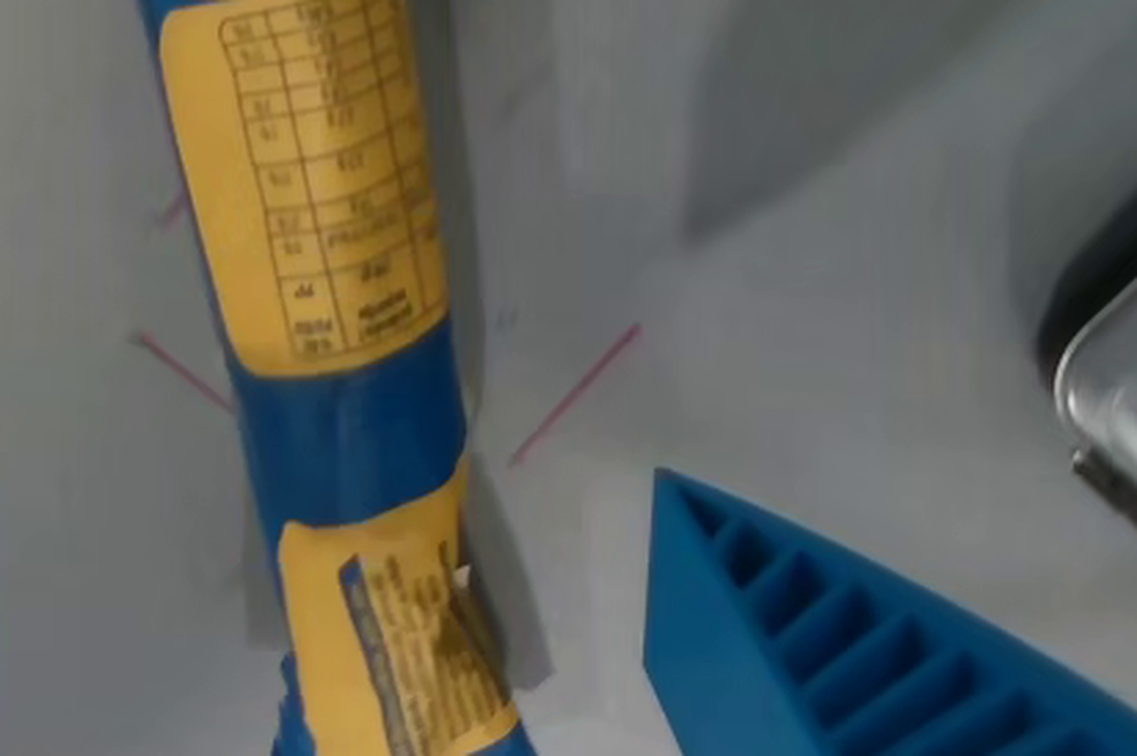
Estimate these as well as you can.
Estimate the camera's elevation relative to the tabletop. The camera is at 24.4cm.
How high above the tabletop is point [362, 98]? Its height is 3.3cm.
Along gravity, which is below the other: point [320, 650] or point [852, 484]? It's point [852, 484].
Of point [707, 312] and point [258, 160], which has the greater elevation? It's point [258, 160].
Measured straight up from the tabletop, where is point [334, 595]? It's 3.1cm up.
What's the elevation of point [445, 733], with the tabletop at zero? It's 2.7cm up.
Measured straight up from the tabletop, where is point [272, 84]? It's 3.3cm up.
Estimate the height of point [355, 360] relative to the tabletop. It's 3.3cm up.
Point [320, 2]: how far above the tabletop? It's 3.4cm up.
